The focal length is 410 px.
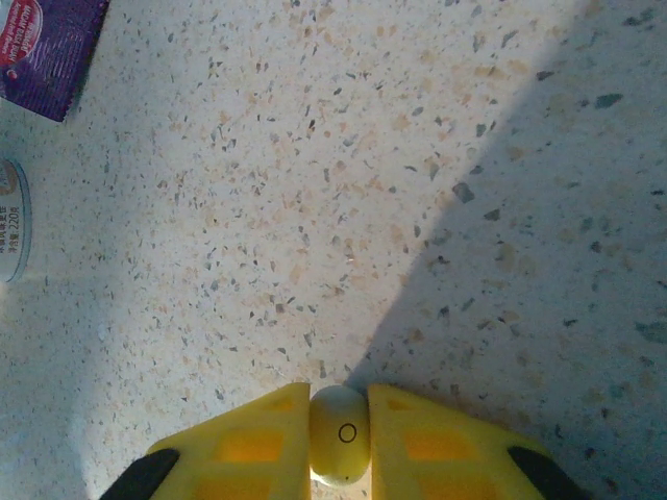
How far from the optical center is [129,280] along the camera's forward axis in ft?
0.534

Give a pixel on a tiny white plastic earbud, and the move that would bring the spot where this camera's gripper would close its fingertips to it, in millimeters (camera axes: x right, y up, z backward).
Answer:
(341, 446), offset (0, -7, 6)

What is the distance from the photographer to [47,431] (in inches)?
8.55

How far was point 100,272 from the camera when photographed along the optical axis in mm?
178

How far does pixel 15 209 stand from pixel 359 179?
0.710 ft

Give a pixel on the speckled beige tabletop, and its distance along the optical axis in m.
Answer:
[314, 156], 0.106 m

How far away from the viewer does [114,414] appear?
0.568ft

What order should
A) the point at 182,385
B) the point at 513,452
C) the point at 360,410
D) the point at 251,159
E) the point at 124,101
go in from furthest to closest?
1. the point at 124,101
2. the point at 182,385
3. the point at 251,159
4. the point at 360,410
5. the point at 513,452

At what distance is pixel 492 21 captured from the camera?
3.13 inches

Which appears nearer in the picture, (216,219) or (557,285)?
(557,285)

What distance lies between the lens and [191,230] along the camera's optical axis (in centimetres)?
13.8

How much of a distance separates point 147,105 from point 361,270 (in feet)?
0.368

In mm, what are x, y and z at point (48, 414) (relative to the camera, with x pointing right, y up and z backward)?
(-153, -86, -216)

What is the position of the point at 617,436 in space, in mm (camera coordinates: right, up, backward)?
(48, -31, -69)

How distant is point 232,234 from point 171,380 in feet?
0.205

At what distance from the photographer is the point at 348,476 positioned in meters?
0.089

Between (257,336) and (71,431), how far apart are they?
5.82 inches

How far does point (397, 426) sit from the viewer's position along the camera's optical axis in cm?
7.0

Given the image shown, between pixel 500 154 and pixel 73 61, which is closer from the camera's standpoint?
pixel 500 154
